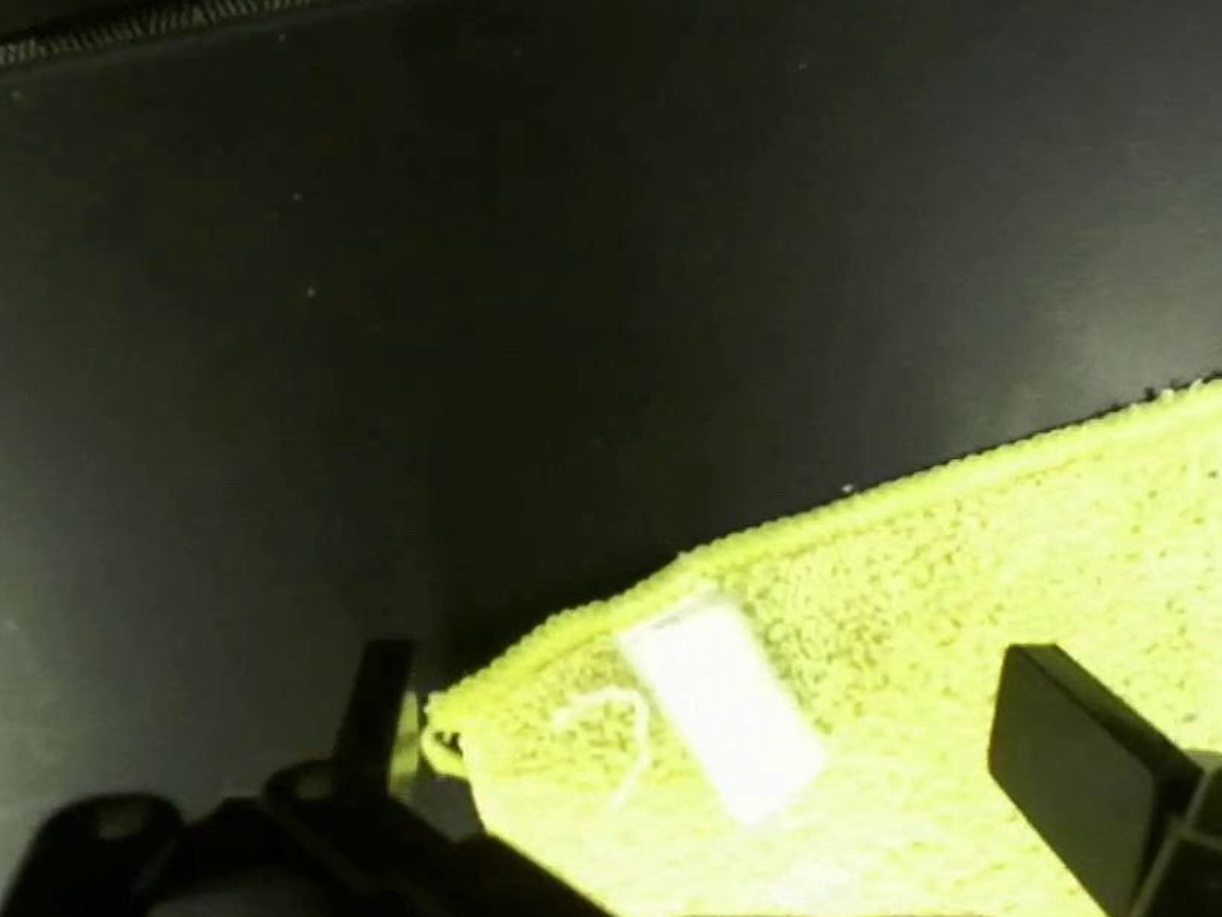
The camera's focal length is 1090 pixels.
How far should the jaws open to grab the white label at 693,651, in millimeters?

19 millimeters.

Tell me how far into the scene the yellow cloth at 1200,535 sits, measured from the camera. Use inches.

7.0 inches.

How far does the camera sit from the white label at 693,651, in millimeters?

178 millimeters.

